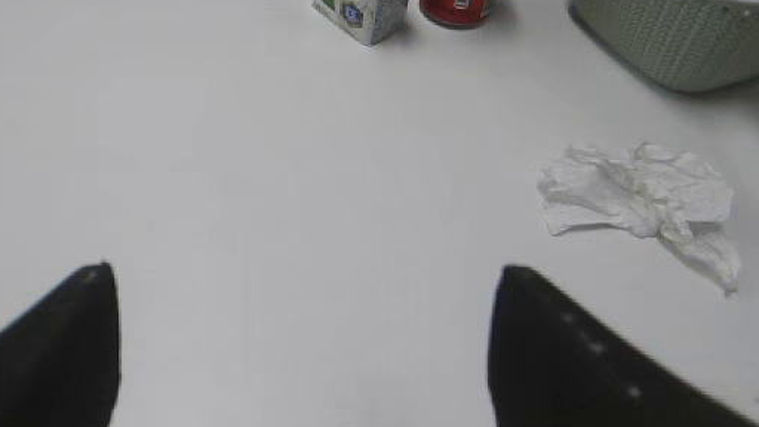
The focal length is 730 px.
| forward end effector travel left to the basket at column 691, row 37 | 0.344 m |
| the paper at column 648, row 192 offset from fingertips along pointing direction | 0.280 m |
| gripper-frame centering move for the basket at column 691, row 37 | right: 0.245 m, then down: 0.040 m |
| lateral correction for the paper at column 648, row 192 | right |
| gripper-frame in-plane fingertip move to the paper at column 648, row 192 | right: 0.203 m, then down: 0.115 m |
